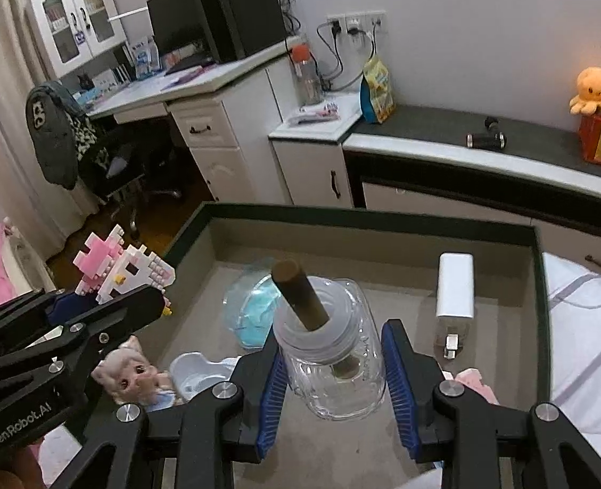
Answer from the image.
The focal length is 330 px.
Question: I want to know how far point (310, 106) is from the camera. Use inches.
Answer: 49.9

Question: I want to know how far point (376, 43) is from the camera. Use inches.
Answer: 42.1

Question: I want to know how far point (210, 417) is from the camera. Use inches.
Answer: 2.6

